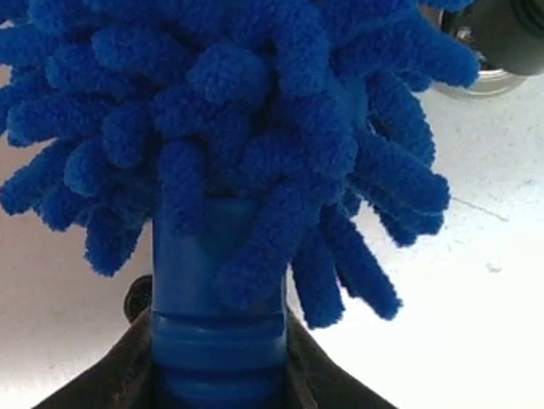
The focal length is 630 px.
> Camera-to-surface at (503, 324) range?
8.0 inches
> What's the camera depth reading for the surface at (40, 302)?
8.1 inches
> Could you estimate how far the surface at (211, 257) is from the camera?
4.1 inches
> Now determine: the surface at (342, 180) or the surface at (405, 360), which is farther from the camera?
The surface at (405, 360)
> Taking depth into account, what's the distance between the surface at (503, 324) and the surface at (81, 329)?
5.4 inches
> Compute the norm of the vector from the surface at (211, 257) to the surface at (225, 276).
0.2 inches
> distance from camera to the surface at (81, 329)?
8.1 inches
